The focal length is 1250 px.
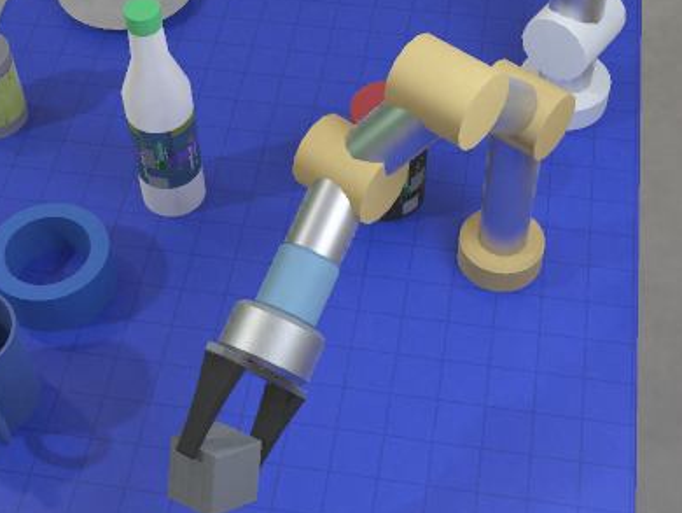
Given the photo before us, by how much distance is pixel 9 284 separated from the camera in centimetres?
106.7

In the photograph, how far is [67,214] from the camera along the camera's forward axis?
1114mm

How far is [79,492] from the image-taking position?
1.001 metres

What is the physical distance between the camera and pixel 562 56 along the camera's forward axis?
1164mm

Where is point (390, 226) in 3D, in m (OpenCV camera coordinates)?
(0.046, -0.028, 1.164)

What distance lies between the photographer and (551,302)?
111.0 cm

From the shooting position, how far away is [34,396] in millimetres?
1039

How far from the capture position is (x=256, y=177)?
120.2 cm

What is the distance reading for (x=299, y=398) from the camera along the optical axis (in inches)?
35.24

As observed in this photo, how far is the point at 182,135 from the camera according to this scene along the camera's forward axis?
3.599 feet

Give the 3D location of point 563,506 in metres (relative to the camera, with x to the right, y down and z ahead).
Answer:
(0.175, 0.197, 0.991)

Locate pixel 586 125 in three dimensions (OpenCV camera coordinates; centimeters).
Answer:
(24.2, -12.9, 123.1)
